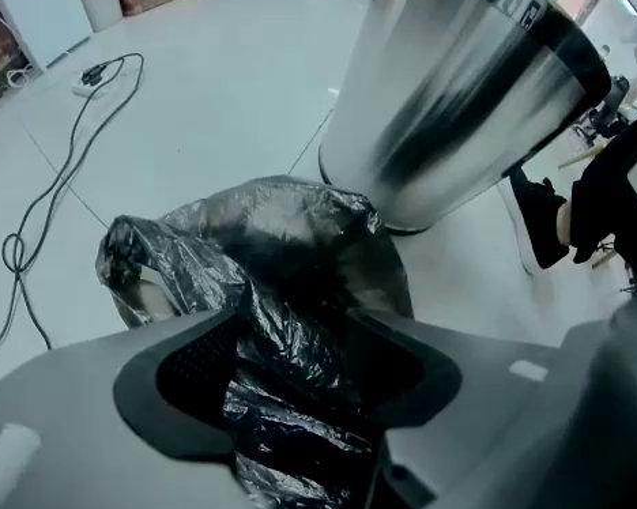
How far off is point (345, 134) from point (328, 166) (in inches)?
2.68

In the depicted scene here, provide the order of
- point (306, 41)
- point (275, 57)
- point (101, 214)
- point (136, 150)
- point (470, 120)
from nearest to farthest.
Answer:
point (470, 120) < point (101, 214) < point (136, 150) < point (275, 57) < point (306, 41)

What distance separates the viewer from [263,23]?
1.383 feet

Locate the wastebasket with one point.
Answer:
(463,75)

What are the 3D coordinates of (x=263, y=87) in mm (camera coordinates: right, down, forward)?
(-109, -350, 333)

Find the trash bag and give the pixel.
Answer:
(256,232)

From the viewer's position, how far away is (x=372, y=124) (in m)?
0.180

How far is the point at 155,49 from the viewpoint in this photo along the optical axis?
296 mm

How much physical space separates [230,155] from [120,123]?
26.9 cm

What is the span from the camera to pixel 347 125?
0.209 metres

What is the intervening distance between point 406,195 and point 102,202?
43.9 cm

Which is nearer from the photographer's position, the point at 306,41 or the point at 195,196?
the point at 195,196

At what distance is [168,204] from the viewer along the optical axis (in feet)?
0.793

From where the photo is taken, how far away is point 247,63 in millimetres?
345

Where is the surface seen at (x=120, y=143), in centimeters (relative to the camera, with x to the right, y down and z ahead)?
(-35.7, -18.7, 23.2)

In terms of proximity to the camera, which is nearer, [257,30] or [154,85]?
[154,85]

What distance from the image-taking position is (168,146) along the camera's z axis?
0.843 feet

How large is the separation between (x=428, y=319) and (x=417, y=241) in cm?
12.0

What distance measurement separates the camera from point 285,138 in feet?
1.025
